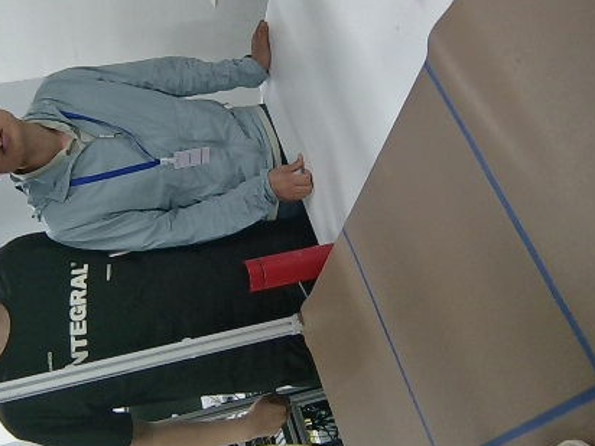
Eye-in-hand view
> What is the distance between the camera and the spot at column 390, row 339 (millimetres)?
Maybe 1054 millimetres.
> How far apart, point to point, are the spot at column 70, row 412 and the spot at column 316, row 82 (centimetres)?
Approximately 86.1 centimetres.
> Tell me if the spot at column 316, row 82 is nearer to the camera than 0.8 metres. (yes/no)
No
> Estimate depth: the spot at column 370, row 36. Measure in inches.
Somewhere near 44.9 inches.
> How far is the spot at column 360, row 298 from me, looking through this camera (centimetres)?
Close to 113.2 centimetres.
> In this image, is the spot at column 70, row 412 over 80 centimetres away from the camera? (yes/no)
Yes
